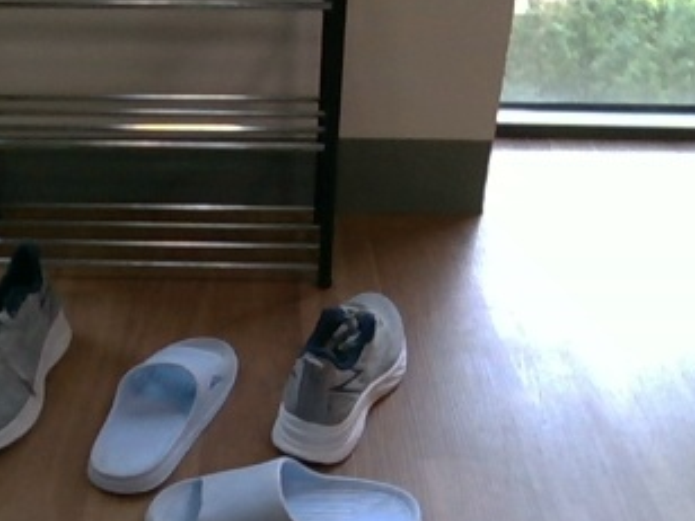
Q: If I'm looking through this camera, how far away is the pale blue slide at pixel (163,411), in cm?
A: around 89.9 centimeters
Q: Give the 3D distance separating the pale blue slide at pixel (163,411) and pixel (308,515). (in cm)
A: around 20.3 centimeters
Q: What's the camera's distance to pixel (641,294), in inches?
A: around 49.2 inches
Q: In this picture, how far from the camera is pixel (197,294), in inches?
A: around 46.3 inches
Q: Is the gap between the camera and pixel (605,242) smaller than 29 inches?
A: no
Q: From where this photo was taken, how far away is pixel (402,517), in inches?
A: around 31.7 inches
